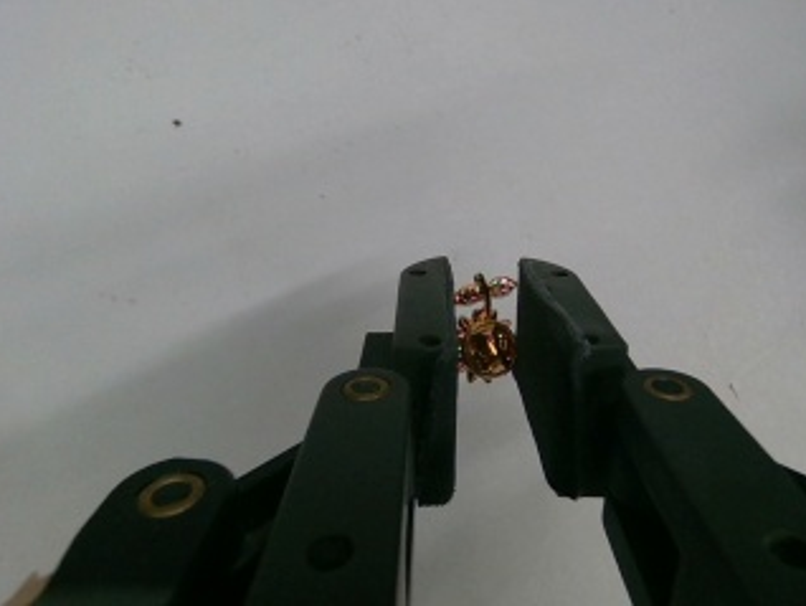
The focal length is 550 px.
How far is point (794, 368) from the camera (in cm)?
18.4
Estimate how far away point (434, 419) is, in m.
0.08
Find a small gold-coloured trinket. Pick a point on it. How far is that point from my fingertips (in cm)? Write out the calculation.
Where the fingertips would meet: pixel (495, 311), depth ≈ 11.2 cm
Small gold-coloured trinket: pixel (485, 335), depth ≈ 10.3 cm
Forward = object depth - fingertip depth = 10.3 - 11.2 = -0.9 cm
Right of the fingertips ≈ -0.3 cm
Down from the fingertips ≈ 0.4 cm
Distance = √(forward² + right² + down²) = √((-0.9)² + (-0.3)² + 0.4²) = 1.0 cm
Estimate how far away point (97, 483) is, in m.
0.11
